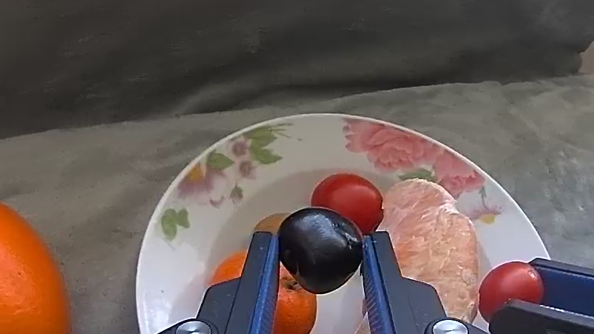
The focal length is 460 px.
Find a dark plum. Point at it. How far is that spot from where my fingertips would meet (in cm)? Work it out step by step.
Where the fingertips would meet: pixel (321, 247), depth ≈ 13.1 cm
Dark plum: pixel (321, 251), depth ≈ 11.4 cm
Ahead = object depth - fingertip depth = 11.4 - 13.1 = -1.7 cm
Right of the fingertips ≈ 0.0 cm
Down from the fingertips ≈ -0.3 cm
Distance = √(ahead² + right² + down²) = √((-1.7)² + 0.0² + (-0.3)²) = 1.7 cm
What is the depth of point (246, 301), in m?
0.087
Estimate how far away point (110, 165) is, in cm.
20.8
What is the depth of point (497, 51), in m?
0.352
